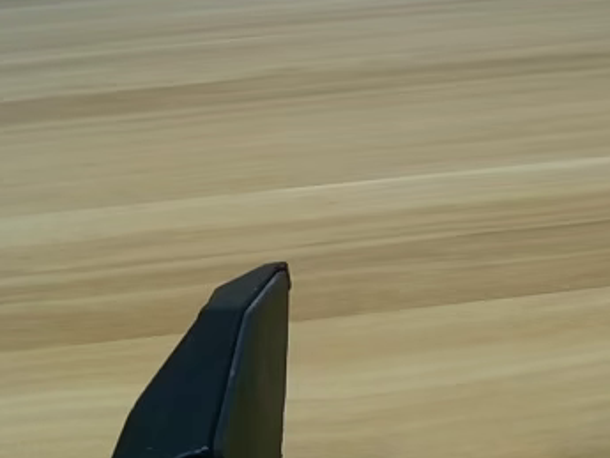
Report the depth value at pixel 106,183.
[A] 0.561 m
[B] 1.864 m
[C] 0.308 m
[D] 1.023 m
C
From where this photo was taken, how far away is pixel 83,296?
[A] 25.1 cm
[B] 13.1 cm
A
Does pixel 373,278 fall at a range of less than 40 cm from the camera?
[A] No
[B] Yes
B
